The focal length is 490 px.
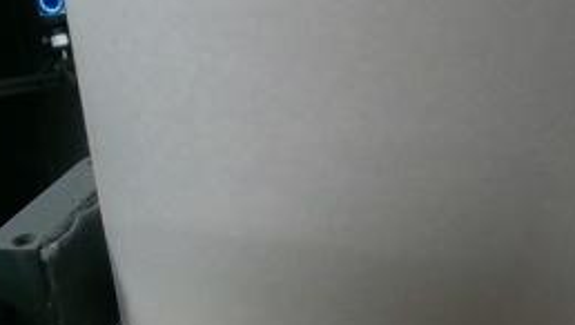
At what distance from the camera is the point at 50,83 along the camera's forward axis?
131.2 cm

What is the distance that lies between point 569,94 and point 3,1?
4.804 ft

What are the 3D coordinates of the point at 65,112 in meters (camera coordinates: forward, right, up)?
(1.361, -0.612, 0.140)

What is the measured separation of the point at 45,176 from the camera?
1.349 metres

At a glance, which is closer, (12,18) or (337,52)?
(337,52)

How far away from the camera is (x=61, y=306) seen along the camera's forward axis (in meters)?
0.067

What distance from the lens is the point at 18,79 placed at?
1241mm

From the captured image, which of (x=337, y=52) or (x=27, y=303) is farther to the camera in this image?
(x=27, y=303)

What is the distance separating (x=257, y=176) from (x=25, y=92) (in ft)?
4.575

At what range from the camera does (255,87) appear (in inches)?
1.70

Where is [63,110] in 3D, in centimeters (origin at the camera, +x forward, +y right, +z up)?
(135.7, -61.7, 14.6)

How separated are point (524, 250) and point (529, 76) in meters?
0.018

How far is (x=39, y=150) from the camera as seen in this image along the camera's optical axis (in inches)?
52.23

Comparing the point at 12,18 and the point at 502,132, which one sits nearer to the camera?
the point at 502,132

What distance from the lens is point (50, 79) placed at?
1312 millimetres

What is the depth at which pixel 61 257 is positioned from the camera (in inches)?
2.61

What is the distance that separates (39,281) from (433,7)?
5.8cm
